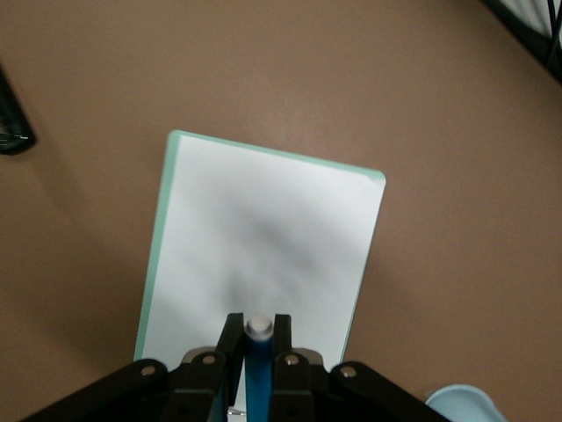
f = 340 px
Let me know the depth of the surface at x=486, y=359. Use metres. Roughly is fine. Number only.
0.36
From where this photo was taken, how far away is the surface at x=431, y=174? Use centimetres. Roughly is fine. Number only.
34
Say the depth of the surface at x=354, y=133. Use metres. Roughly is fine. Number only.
0.34
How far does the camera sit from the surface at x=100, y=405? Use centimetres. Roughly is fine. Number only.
9
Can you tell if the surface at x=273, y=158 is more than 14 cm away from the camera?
Yes.
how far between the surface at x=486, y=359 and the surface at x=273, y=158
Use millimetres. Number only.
307
